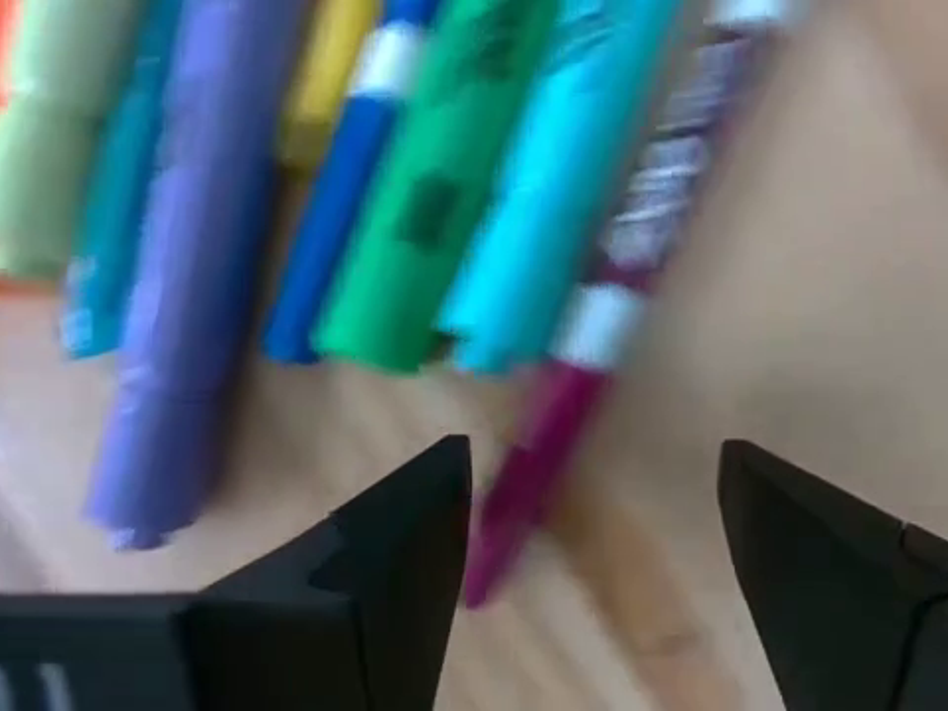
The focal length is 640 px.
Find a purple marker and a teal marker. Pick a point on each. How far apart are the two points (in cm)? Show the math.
Purple marker: pixel (204, 228), depth ≈ 10.6 cm
Teal marker: pixel (595, 79), depth ≈ 10.4 cm
Offset in the image plane ≈ 6.9 cm
Depth offset = 10.6 − 10.4 = 0.2 cm
Straight-line distance = √(offset in the image plane² + depth offset²) = √(6.9² + 0.2²) = 6.9 cm
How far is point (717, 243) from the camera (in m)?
0.118
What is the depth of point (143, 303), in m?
0.107
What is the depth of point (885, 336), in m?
0.117
